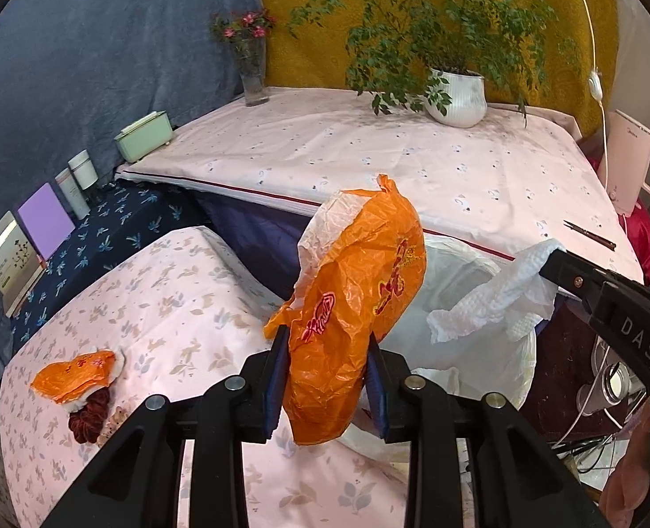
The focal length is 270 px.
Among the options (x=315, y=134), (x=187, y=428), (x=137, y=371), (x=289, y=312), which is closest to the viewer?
(x=187, y=428)

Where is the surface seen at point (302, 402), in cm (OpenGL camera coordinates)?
(-0.9, -5.5, -9.7)

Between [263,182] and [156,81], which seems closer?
[263,182]

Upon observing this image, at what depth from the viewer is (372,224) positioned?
0.11 metres

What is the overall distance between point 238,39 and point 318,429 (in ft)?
3.65

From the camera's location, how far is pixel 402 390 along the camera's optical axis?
0.07m

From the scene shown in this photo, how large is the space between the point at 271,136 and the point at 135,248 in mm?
475

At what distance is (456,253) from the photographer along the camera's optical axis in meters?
0.30

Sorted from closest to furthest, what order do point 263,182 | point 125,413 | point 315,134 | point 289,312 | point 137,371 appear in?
point 289,312 < point 125,413 < point 137,371 < point 263,182 < point 315,134

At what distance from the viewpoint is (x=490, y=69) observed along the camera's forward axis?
335mm

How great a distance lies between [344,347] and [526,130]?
80.1 cm

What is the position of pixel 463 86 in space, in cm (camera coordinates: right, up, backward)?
(31.0, 39.4, -45.4)

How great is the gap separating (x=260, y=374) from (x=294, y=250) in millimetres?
680

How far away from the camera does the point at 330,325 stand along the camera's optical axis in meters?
0.10

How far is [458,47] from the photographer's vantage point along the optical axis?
0.45 meters

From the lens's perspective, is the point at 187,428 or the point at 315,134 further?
the point at 315,134

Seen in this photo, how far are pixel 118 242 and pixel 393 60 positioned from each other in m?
0.79

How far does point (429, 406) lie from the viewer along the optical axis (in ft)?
0.21

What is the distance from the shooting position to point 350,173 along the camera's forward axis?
40.5cm

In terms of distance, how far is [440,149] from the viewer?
0.46 metres

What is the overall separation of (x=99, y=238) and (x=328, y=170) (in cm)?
62.7

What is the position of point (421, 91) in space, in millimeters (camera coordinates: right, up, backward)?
(226, 401, -516)

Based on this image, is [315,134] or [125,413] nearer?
[125,413]
